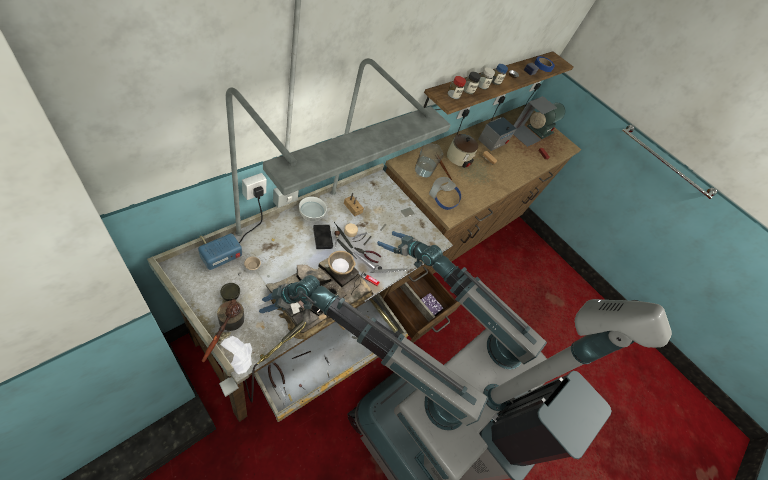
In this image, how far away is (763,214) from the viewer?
2.106 metres

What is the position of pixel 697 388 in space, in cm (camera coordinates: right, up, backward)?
(221.1, -104.7, -276.1)

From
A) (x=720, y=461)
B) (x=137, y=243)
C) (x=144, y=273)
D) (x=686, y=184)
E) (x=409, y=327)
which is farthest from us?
(x=720, y=461)

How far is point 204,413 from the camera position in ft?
5.884

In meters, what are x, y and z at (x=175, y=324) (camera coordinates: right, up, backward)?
(-1.051, -0.426, -1.973)

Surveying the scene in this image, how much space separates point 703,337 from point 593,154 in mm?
1415

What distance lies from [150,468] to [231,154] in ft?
4.620

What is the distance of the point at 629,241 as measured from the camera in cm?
270.7

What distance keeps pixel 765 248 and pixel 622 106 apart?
110.4 centimetres

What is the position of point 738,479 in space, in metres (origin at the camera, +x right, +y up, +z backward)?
(2.190, -1.479, -2.418)

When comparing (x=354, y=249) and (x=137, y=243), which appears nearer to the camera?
(x=137, y=243)

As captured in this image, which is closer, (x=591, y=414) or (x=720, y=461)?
(x=591, y=414)

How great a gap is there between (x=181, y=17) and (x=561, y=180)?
105.12 inches

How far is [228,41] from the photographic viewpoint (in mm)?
1042

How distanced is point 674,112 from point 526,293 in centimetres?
142.0

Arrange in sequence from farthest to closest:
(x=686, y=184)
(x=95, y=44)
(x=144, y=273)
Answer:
(x=686, y=184) → (x=144, y=273) → (x=95, y=44)

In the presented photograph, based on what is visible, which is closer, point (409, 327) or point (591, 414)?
point (591, 414)

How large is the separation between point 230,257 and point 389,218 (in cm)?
73.9

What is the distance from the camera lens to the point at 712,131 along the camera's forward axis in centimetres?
212.4

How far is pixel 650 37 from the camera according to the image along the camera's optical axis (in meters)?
2.158

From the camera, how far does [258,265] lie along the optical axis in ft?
5.075

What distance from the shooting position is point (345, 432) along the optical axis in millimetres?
2034

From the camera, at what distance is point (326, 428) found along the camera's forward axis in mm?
2022
